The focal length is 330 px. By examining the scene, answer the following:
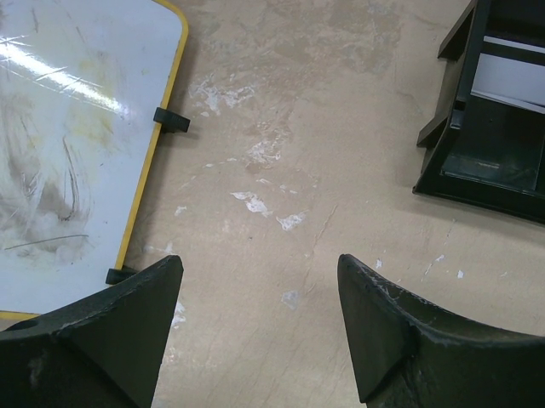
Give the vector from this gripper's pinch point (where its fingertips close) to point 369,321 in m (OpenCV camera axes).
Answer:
(0.037, 0.010, -0.047)

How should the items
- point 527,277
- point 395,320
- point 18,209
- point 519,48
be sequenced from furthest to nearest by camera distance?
point 519,48 → point 527,277 → point 18,209 → point 395,320

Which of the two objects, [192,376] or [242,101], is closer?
[192,376]

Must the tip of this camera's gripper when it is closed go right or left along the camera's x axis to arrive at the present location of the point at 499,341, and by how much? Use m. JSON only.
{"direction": "right", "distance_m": 0.039}

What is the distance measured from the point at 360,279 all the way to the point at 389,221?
0.203 m

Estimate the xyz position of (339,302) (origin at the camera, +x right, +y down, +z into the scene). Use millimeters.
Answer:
(56, 85, 295)

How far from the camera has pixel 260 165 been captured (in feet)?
1.042

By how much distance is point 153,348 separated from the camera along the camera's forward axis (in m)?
0.112

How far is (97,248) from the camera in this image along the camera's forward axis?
279 millimetres

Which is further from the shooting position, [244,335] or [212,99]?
[212,99]

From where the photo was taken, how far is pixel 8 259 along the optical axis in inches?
9.83

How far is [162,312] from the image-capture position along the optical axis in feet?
0.394

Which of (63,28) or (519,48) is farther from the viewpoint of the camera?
(519,48)

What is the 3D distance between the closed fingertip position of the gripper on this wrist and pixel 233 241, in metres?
0.165

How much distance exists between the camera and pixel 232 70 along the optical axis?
333mm

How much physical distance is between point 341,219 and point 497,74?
0.658 ft

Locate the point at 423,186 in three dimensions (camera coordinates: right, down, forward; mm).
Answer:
(119, -17, 268)

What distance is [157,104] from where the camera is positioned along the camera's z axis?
30.3cm

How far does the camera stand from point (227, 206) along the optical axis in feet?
1.033

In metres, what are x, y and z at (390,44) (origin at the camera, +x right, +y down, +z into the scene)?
(0.112, -0.160, 0.323)

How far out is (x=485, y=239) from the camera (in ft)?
0.957

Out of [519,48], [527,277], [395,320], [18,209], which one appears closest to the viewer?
[395,320]

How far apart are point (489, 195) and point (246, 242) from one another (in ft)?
0.678

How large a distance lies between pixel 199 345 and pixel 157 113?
0.212m

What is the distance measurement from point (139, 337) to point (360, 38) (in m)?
0.331

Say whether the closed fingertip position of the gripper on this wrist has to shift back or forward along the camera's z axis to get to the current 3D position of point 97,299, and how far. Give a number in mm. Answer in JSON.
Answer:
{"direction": "back", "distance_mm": 57}

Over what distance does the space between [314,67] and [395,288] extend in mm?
277
